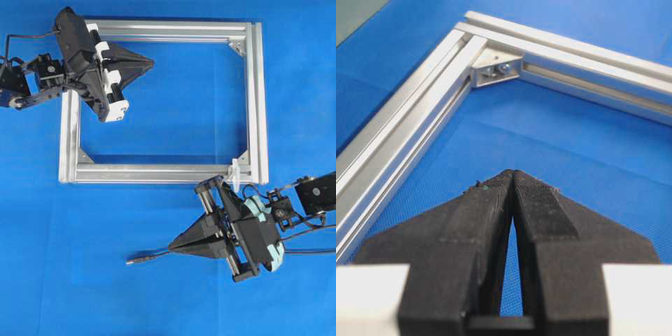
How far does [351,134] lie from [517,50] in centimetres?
13.8

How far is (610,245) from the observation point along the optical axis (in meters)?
0.073

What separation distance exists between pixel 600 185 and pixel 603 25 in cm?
19.0

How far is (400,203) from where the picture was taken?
271mm

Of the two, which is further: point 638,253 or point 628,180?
point 628,180

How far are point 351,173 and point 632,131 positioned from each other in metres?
0.193

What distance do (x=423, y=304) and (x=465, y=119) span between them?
266 millimetres

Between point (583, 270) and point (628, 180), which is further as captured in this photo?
point (628, 180)

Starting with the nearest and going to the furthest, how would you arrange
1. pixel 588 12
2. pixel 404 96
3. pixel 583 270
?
pixel 583 270 < pixel 404 96 < pixel 588 12

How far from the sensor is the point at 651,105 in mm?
320

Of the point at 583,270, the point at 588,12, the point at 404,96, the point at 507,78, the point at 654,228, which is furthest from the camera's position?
the point at 588,12

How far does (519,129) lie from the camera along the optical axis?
1.037 ft

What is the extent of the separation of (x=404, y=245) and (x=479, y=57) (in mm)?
291

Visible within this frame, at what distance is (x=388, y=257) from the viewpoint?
0.231 feet

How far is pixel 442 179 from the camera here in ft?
0.931

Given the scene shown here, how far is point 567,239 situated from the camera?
0.251ft

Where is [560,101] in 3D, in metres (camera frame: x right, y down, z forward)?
(0.043, -0.051, 0.338)

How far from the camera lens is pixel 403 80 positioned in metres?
0.345

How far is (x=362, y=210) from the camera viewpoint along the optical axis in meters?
0.256

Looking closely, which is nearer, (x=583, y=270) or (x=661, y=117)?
(x=583, y=270)

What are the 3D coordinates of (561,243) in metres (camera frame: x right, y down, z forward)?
(0.009, 0.013, 0.074)

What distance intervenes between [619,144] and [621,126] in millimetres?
19

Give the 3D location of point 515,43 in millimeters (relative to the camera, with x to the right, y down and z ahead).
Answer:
(9, -96, 345)
